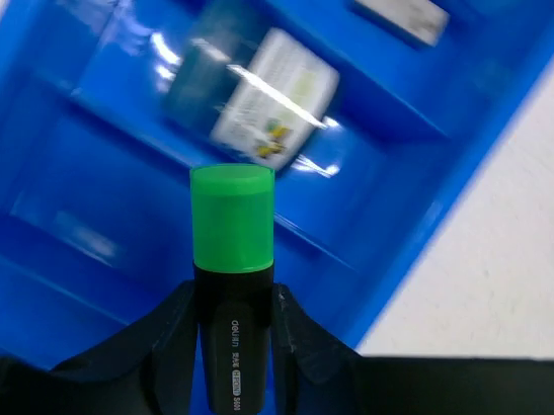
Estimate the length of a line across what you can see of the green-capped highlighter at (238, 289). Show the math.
Actual span: about 2.5 cm
Opposite edges: (195, 289), (270, 289)
Span in the image = 270 - 195 = 75 px
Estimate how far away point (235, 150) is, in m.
0.195
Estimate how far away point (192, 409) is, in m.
0.278
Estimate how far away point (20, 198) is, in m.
0.230
